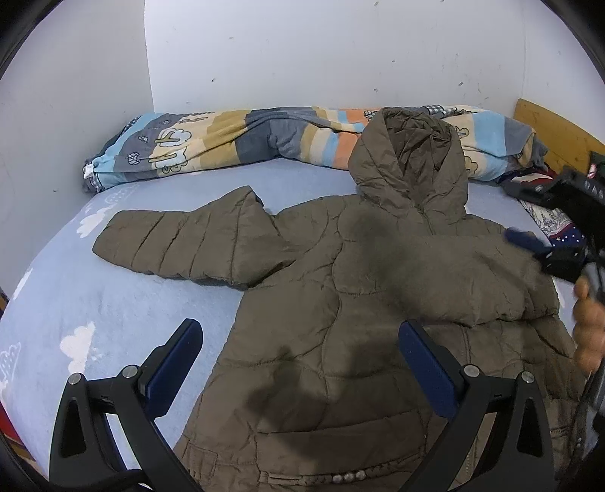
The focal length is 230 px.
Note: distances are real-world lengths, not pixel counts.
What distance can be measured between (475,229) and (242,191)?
42.4 cm

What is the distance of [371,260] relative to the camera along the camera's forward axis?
28.5 cm

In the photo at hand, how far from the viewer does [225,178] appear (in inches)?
21.73

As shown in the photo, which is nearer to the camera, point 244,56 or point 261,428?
point 261,428

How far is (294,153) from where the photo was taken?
1.918 ft

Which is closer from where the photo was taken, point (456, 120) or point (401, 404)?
point (401, 404)

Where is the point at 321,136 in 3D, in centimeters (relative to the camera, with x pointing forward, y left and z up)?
(54.5, -4.9, 30.0)

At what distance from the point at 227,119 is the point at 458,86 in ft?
3.429

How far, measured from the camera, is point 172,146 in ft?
1.868

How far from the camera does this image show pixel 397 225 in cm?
34.9

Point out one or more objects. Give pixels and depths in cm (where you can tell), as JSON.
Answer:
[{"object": "blue bed sheet", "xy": [95, 303]}, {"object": "hood", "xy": [412, 167], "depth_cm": 46.8}]

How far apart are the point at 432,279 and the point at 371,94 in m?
0.949

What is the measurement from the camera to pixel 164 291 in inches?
11.49

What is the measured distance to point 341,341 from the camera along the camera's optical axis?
0.685ft

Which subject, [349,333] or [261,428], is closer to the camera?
[261,428]

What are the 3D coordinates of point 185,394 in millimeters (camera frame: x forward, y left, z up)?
(191, 124, -149)

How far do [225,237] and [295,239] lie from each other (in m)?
0.095

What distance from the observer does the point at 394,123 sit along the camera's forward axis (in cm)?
42.3
